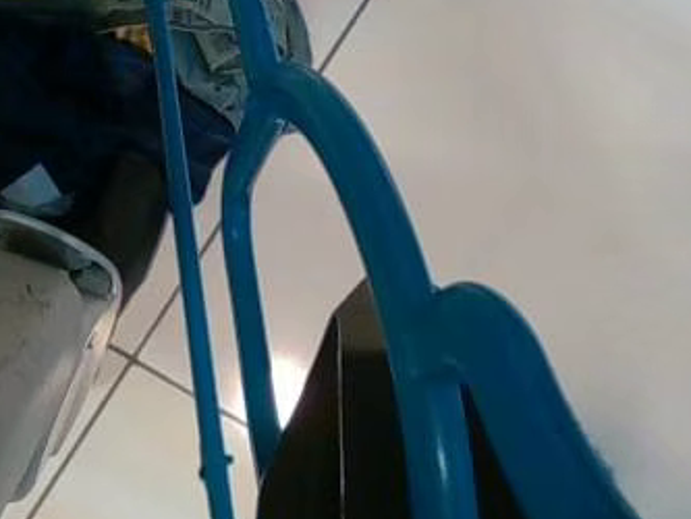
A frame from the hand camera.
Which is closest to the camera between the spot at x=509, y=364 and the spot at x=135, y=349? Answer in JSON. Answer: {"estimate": "spot at x=509, y=364"}
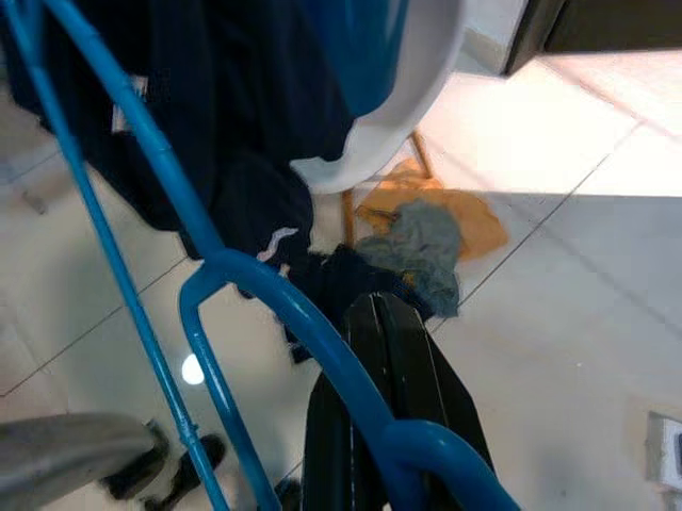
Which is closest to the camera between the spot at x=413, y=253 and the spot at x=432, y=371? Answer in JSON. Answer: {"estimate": "spot at x=432, y=371"}
